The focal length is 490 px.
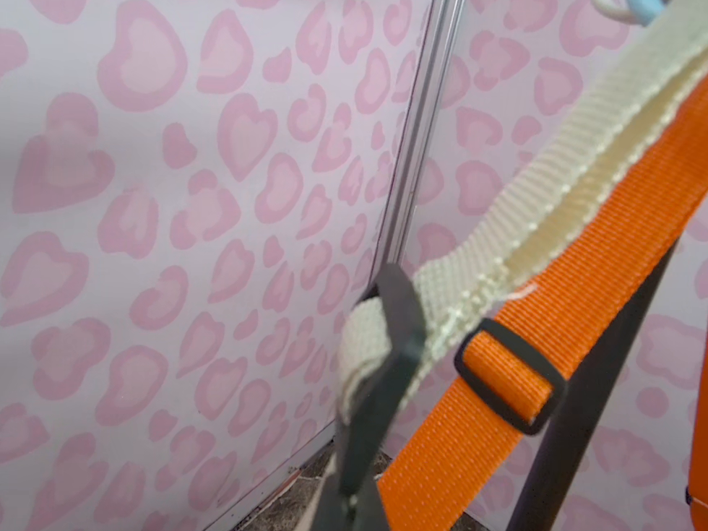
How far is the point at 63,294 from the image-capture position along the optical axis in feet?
1.18

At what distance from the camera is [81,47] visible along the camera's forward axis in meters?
0.30

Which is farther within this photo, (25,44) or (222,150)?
(222,150)

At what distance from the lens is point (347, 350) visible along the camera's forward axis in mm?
99

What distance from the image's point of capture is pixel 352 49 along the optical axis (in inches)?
20.20

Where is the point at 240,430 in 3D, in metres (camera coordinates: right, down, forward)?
(-0.139, 0.186, 0.612)

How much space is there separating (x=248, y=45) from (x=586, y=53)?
0.39 m

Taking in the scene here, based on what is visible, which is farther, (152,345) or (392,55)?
(392,55)

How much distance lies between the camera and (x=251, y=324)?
0.55 m

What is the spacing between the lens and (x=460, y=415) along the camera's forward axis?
0.495 ft

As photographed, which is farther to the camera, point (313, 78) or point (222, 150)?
point (313, 78)

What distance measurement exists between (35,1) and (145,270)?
0.661 feet

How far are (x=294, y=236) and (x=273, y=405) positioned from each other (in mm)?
228

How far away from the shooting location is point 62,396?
0.39 metres

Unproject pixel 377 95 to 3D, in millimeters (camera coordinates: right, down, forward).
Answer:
(28, -197, 580)

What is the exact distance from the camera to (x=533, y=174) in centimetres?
9.7

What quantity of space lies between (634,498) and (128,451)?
60.4cm

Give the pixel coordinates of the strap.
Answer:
(647, 90)
